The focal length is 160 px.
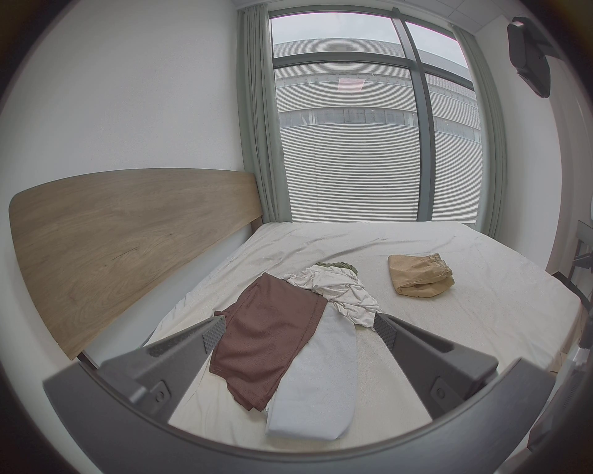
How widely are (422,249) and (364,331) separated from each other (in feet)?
2.172

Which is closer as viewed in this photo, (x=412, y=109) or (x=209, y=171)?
(x=209, y=171)

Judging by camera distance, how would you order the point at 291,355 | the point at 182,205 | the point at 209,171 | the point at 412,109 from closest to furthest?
the point at 291,355, the point at 182,205, the point at 209,171, the point at 412,109

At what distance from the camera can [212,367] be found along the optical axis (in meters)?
0.283

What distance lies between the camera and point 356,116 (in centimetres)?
118.6

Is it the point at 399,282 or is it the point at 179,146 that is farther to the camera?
the point at 179,146

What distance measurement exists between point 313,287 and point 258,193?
1120mm

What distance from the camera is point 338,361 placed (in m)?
0.287

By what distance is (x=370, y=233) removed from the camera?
1039 millimetres

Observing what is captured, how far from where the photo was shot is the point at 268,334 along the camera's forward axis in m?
0.331

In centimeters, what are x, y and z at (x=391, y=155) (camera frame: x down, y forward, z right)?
(-76.8, 125.3, 89.3)

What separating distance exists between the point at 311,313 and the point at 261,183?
1.210 meters

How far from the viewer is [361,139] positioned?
4.098 feet

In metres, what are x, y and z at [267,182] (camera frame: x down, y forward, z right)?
(-0.470, 1.326, -0.247)

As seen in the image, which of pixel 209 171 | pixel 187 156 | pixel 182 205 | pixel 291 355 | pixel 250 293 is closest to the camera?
pixel 291 355

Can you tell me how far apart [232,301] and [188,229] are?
0.362 meters

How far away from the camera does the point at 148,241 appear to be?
1.331 feet

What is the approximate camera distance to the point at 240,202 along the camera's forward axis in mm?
1068

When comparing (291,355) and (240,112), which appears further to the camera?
(240,112)

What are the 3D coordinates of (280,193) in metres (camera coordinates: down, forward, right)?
(-0.379, 1.364, -0.137)

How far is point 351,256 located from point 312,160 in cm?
101.0

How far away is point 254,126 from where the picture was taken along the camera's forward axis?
46.08 inches

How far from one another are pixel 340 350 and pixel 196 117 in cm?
119.0
